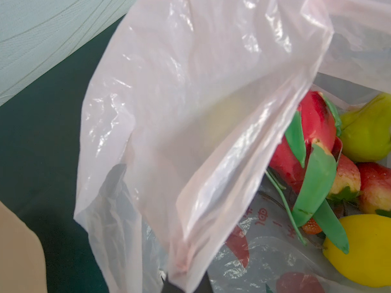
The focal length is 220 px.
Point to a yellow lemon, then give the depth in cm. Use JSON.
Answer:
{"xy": [378, 251], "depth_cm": 21.7}

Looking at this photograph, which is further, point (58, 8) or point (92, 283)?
point (58, 8)

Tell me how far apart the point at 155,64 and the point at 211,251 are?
89 mm

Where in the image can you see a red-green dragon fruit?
(311, 131)

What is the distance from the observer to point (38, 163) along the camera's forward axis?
0.300 meters

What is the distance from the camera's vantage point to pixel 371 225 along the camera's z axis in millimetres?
227

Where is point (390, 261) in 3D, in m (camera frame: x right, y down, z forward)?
(0.181, 0.100, 0.213)

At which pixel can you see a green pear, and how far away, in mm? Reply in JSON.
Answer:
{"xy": [370, 131], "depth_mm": 264}

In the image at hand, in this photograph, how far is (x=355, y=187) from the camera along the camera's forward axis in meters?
0.250

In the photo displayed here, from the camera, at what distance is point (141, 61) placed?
11.6 cm

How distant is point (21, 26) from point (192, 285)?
41.0 centimetres

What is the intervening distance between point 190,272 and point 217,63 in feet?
0.279

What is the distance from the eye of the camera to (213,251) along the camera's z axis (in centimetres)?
8.2

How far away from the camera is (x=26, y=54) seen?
0.336m

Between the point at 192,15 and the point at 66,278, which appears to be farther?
the point at 66,278

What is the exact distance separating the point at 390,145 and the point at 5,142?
519 millimetres

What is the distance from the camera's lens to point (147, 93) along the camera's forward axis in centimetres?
12.1

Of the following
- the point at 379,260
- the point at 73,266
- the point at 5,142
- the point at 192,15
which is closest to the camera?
the point at 192,15

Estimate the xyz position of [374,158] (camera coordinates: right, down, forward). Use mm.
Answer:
(216, 13, 273)

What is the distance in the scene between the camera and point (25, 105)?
336 millimetres
